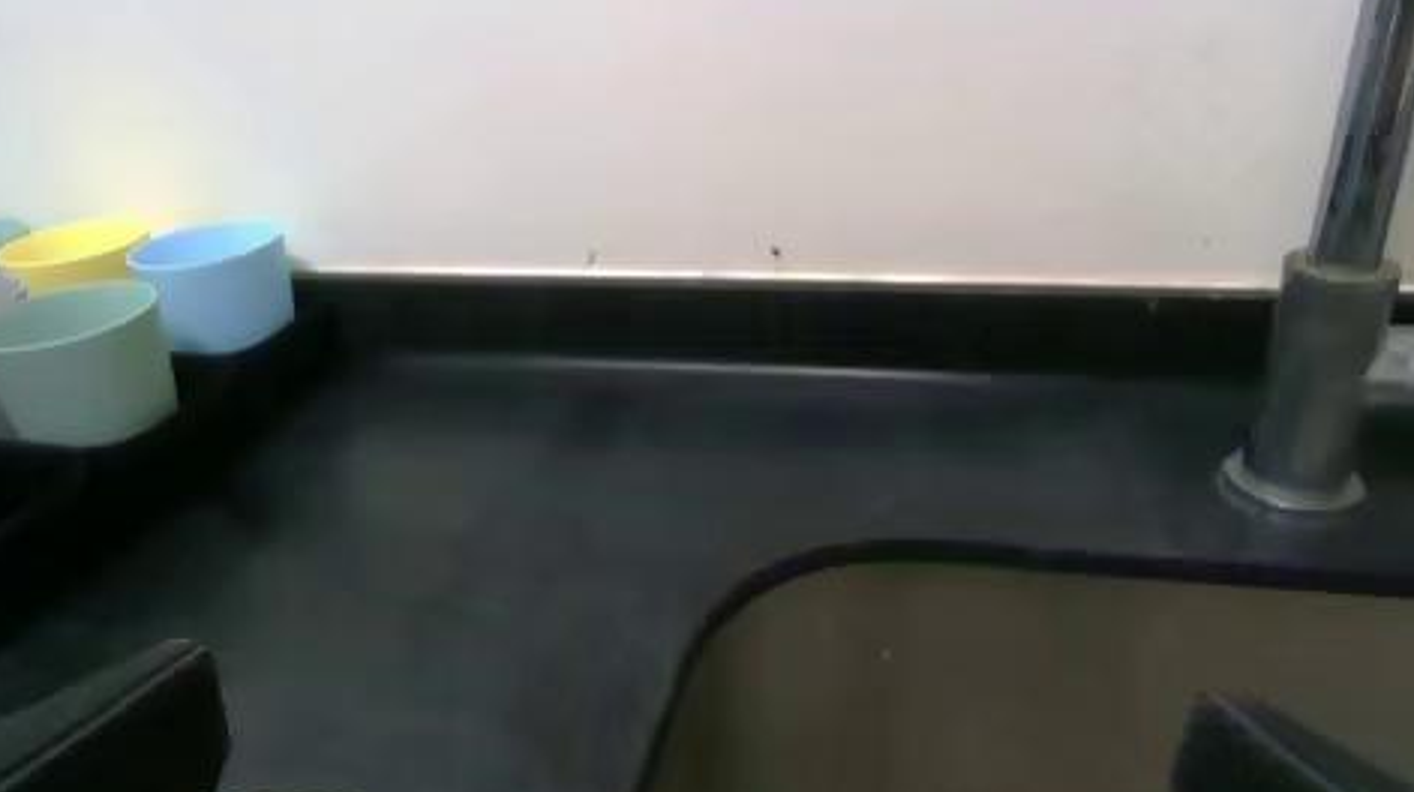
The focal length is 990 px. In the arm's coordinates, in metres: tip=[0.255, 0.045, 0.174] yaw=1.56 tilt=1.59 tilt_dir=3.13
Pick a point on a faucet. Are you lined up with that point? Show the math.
Faucet: pixel (1346, 364)
Going straight down, the gripper lands: below the image
Error right in the image ≈ 0.216 m
Error up in the image ≈ 0.245 m
Image right, in the arm's axes = (cos(yaw), sin(yaw)) = (cos(1.56), sin(1.56)) = (0.011, 1.000)
Image up, in the arm's axes = (-sin(yaw), cos(yaw)) = (-1.000, 0.011)
Move = error right × image right + error up × image up = 0.216 × (0.011, 1.000) + 0.245 × (-1.000, 0.011) = (-0.243, 0.219) m
New position = tip + move = (0.255, 0.045) + (-0.243, 0.219) = (0.012, 0.264) m
Distance to move = √((-0.243)² + 0.219²) = 0.327 m
Lined up (within 0.02 m)? 0.327 ≥ 0.02, so no
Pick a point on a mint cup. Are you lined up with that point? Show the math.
Mint cup: pixel (73, 349)
Going straight down, the gripper lands: below the image
Error right in the image ≈ -0.271 m
Error up in the image ≈ 0.285 m
Image right, in the arm's axes = (cos(yaw), sin(yaw)) = (cos(1.56), sin(1.56)) = (0.011, 1.000)
Image up, in the arm's axes = (-sin(yaw), cos(yaw)) = (-1.000, 0.011)
Move = error right × image right + error up × image up = -0.271 × (0.011, 1.000) + 0.285 × (-1.000, 0.011) = (-0.288, -0.268) m
New position = tip + move = (0.255, 0.045) + (-0.288, -0.268) = (-0.033, -0.223) m
Distance to move = √((-0.288)² + (-0.268)²) = 0.393 m
Lined up (within 0.02 m)? 0.393 ≥ 0.02, so no
